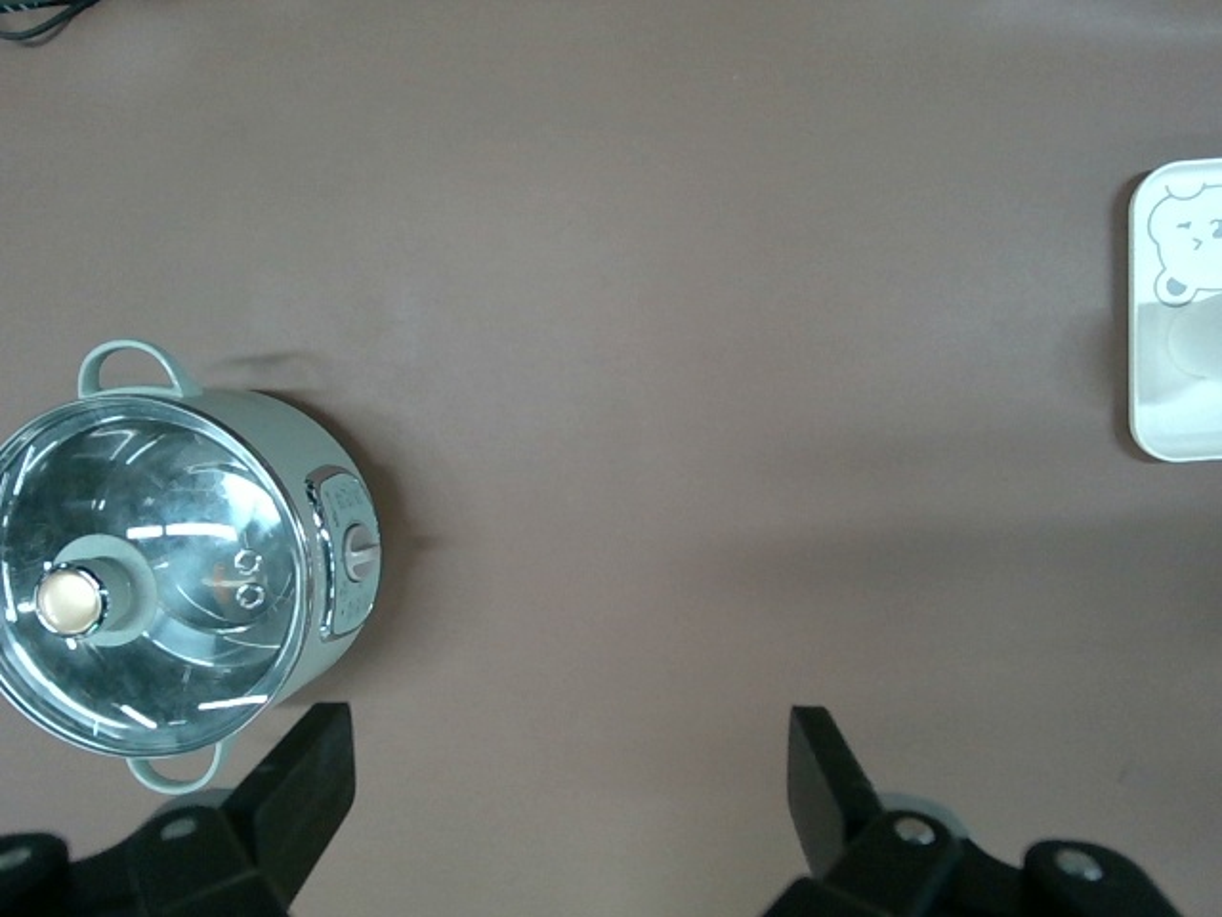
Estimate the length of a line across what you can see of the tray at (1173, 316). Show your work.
Physical span ≈ 22.1 cm
Edges: (1174, 163), (1174, 461)
Span in pixels = 461 − 163 = 298 px
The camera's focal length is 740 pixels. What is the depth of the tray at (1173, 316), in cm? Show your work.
Depth = focal length × physical span ÷ span in pixels = 740 × 22.1 ÷ 298 = 54.9 cm
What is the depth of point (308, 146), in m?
0.583
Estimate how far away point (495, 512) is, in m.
0.600
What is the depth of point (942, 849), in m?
0.100
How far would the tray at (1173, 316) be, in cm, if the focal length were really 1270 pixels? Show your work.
Depth = focal length × physical span ÷ span in pixels = 1270 × 22.1 ÷ 298 = 94.2 cm
